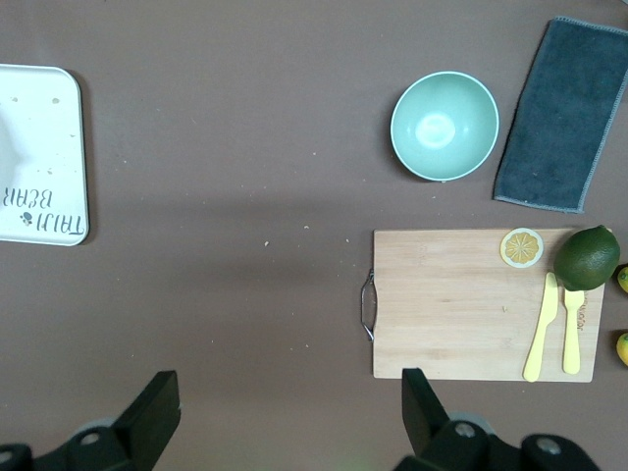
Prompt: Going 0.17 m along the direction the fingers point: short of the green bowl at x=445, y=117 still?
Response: Yes

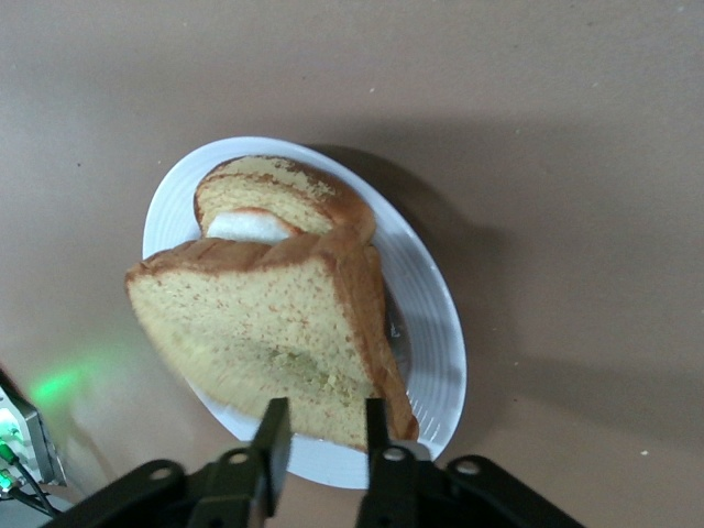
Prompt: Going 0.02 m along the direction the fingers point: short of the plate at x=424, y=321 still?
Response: Yes

